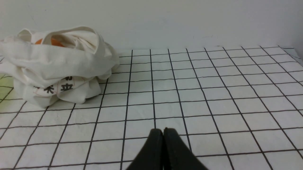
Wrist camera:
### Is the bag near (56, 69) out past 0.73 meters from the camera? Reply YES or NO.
NO.

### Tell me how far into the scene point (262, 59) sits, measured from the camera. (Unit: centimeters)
Around 52.2 centimeters.

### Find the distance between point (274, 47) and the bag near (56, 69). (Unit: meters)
Around 0.540 meters.

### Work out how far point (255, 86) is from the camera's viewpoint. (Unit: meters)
Around 0.426 meters.

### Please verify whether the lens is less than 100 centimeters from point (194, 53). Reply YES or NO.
YES.

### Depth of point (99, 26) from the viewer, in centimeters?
Around 51.7 centimeters.

